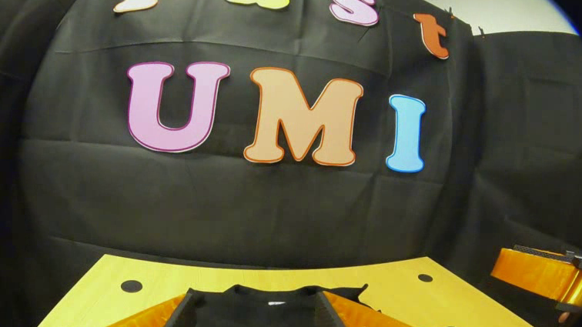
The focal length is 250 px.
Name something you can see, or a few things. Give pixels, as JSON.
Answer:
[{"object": "counter", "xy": [459, 301]}]

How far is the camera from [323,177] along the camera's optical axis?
0.694 m

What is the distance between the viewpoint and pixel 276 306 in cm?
41.3

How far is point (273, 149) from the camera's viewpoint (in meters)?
0.655

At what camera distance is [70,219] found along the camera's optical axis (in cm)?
51.3

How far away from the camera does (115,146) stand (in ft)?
1.818

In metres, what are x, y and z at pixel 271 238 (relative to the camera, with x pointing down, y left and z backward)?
(0.250, 0.054, -0.680)

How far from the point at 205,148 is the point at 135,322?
581 millimetres

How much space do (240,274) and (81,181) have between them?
1.857 feet

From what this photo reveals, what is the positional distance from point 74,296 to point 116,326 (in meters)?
0.445

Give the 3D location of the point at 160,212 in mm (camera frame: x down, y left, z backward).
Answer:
(153, 361, -596)

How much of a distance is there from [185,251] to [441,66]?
1108 mm

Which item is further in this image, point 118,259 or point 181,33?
point 181,33

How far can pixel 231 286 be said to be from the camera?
45.3cm

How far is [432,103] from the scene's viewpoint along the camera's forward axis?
0.706 metres

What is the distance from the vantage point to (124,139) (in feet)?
1.838

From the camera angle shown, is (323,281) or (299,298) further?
(323,281)
